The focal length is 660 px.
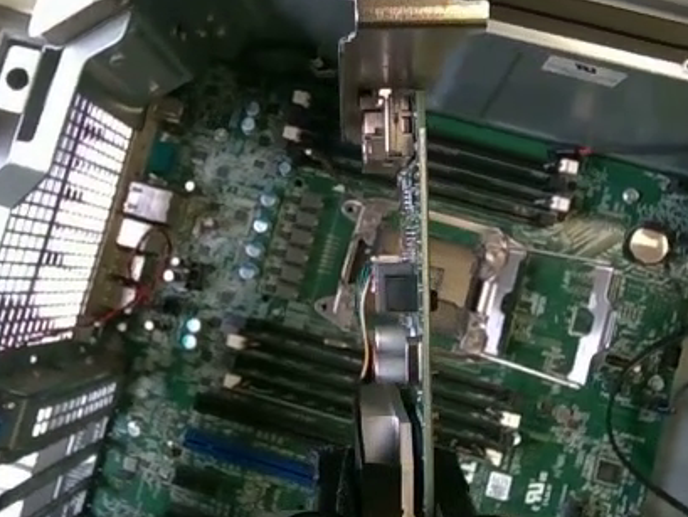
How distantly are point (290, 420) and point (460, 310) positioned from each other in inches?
4.29

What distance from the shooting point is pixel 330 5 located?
236 mm

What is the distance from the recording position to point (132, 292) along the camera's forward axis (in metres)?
0.36

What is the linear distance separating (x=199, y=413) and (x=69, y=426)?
0.249 ft

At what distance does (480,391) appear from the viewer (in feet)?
1.17

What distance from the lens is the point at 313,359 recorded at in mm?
363

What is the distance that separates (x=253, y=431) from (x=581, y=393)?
0.583 feet

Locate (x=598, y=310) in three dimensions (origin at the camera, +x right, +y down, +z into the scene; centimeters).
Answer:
(11.8, 2.4, 31.0)

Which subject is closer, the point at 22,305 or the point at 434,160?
the point at 22,305

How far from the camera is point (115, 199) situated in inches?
13.26

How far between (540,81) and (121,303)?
240 millimetres

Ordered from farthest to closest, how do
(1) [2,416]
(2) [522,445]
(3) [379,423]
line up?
(2) [522,445]
(1) [2,416]
(3) [379,423]

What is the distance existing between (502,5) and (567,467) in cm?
24.7

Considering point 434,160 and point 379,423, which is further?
point 434,160

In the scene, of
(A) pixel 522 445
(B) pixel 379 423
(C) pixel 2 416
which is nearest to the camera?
(B) pixel 379 423

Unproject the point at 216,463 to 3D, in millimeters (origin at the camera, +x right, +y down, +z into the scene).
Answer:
(-70, 112, 367)

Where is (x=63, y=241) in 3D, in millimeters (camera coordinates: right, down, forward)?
(-126, -8, 294)

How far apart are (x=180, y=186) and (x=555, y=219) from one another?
20.5 centimetres

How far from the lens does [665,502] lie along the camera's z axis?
1.188 feet

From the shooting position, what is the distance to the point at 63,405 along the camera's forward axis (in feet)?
0.97

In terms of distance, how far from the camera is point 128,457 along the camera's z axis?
1.210 ft

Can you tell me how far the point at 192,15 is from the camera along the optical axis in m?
0.28

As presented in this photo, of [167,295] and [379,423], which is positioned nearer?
[379,423]
